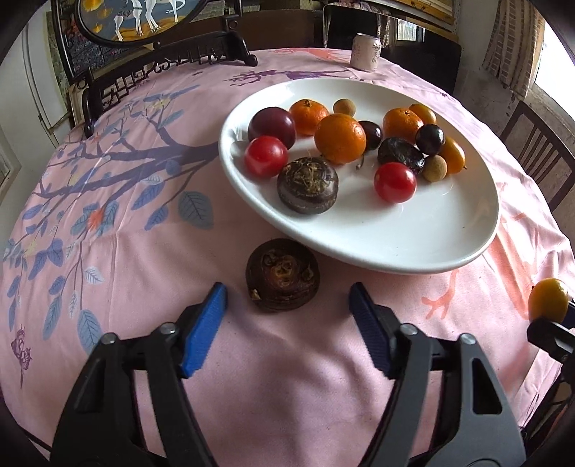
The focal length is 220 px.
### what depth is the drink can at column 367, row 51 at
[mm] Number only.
339

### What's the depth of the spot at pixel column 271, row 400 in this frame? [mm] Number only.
87

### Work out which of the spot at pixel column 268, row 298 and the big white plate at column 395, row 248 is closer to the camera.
spot at pixel column 268, row 298

